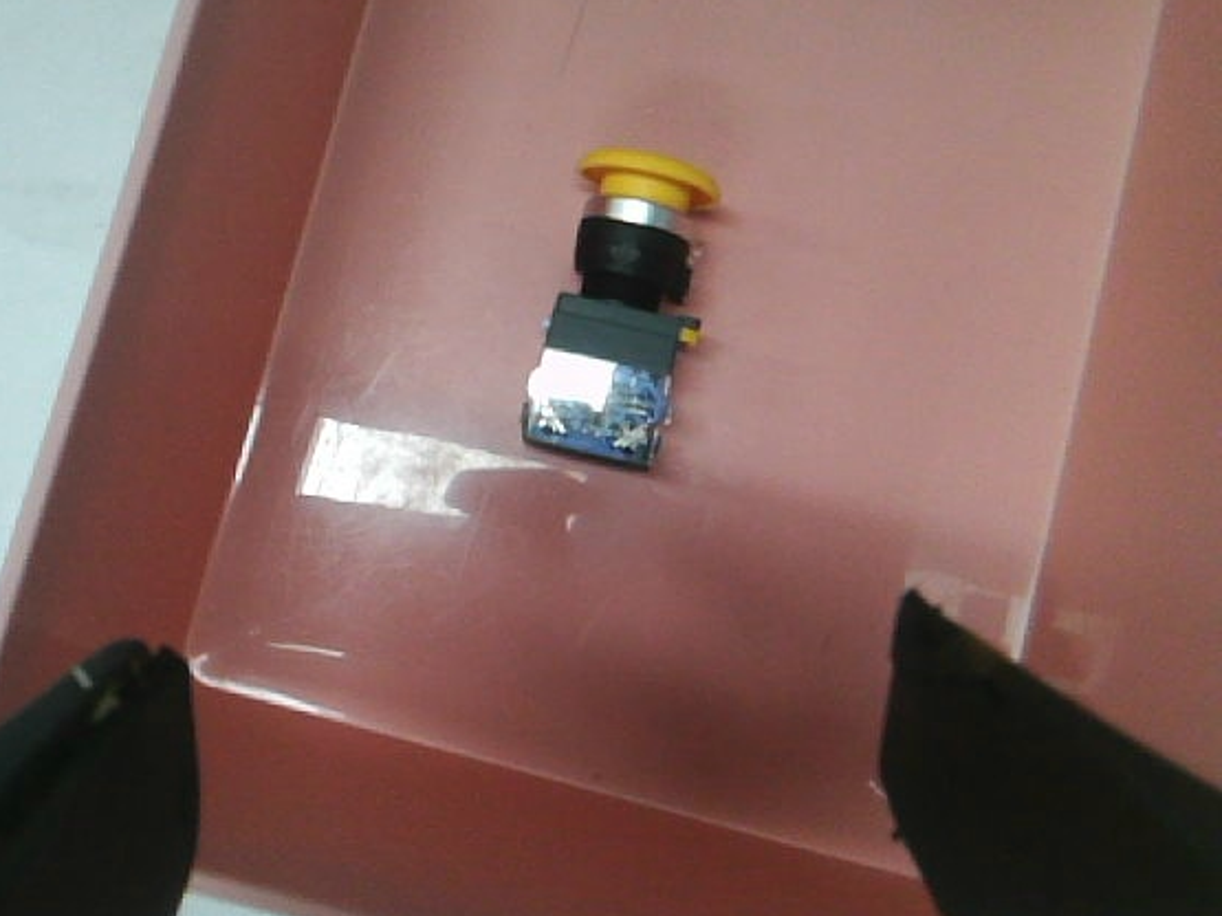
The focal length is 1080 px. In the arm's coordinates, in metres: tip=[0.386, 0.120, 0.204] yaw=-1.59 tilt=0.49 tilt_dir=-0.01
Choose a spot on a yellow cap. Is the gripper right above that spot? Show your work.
Yellow cap: at (628, 175)
Going straight down, the gripper lands at: (537, 623)
Offset right in the image: about 0.026 m
Offset up in the image: about 0.113 m
Image right, in the arm's axes = (cos(yaw), sin(yaw)) = (cos(-1.59), sin(-1.59)) = (-0.019, -1.000)
Image up, in the arm's axes = (-sin(yaw), cos(yaw)) = (1.000, -0.019)
Move = offset right * image right + offset up * image up = 0.026 * (-0.019, -1.000) + 0.113 * (1.000, -0.019) = (0.113, -0.028) m
Target = tip + move = (0.386, 0.120) + (0.113, -0.028) = (0.499, 0.092) m
Length of the move = sqrt(0.113^2 + (-0.028)^2) = 0.116 m
Lined up (within 0.02 m)? 0.116 >= 0.02, so no
